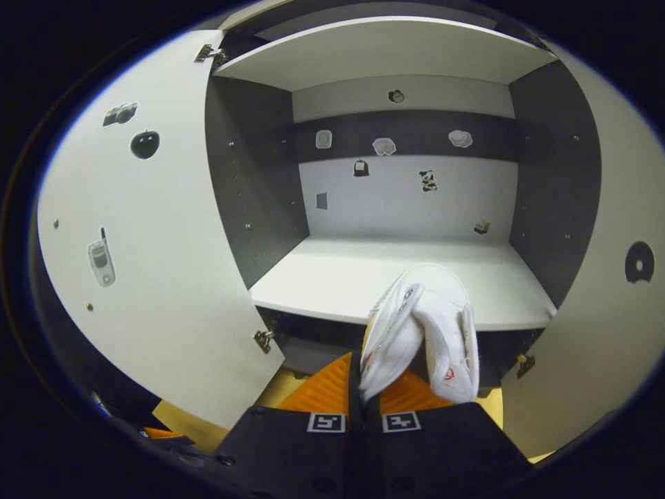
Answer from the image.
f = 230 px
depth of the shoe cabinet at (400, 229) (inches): 18.9
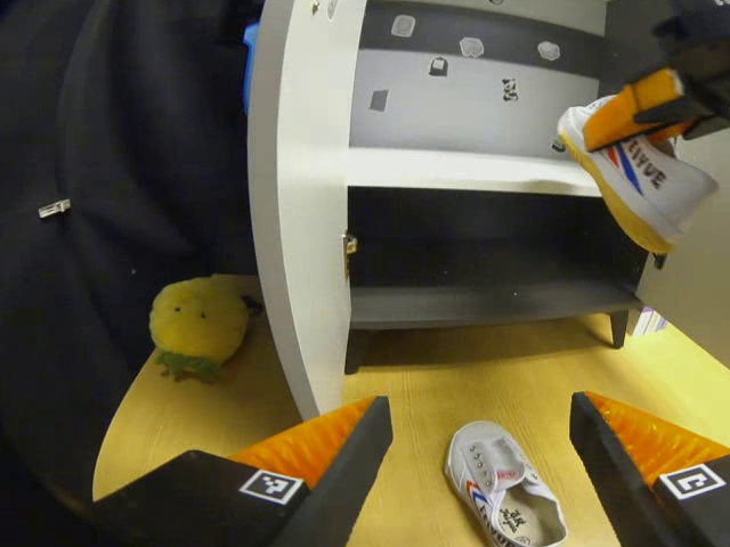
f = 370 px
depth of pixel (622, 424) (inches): 3.8
